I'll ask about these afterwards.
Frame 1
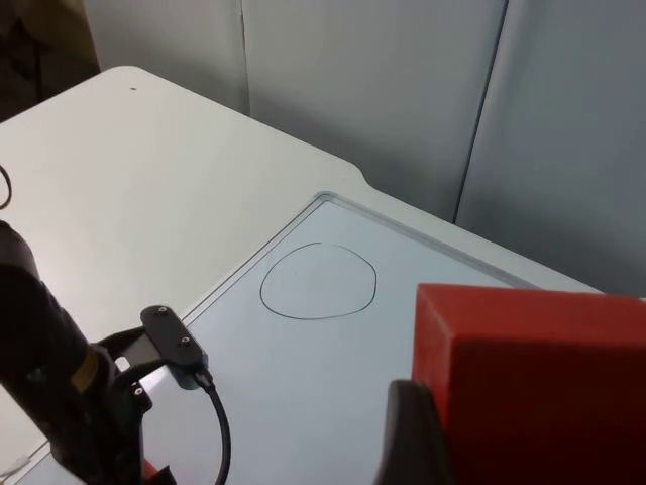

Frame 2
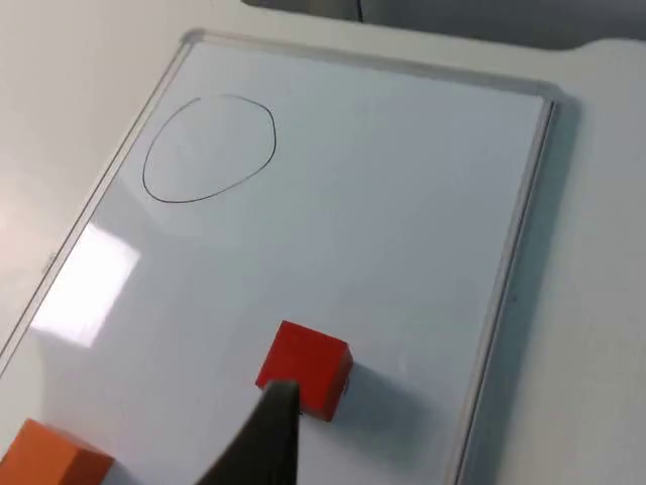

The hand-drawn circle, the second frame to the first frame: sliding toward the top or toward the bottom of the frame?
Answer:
toward the bottom
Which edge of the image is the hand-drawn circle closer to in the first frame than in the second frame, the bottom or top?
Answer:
bottom
